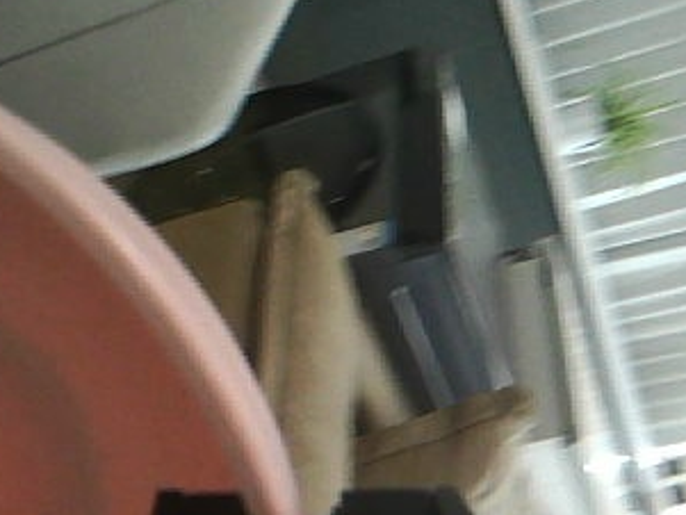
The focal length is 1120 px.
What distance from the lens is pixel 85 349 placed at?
13.9 centimetres

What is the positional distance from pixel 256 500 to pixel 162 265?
0.026 meters

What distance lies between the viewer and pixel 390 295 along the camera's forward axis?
1868 mm

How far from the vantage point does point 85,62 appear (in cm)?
107.0

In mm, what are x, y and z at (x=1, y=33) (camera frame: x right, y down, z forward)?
(-331, -217, 1077)

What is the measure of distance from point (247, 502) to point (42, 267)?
5.3 cm

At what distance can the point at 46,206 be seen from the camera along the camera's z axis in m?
0.099

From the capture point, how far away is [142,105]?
104.8cm

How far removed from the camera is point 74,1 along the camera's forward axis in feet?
3.503

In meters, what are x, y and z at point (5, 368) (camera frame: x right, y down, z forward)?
(-0.044, 0.015, 0.145)

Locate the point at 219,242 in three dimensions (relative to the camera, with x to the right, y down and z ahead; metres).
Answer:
(-0.181, -0.022, 1.641)

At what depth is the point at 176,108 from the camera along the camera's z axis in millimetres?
1044

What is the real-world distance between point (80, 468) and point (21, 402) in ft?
0.038

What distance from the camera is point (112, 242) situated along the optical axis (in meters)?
0.095

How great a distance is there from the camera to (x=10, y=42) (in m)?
1.079
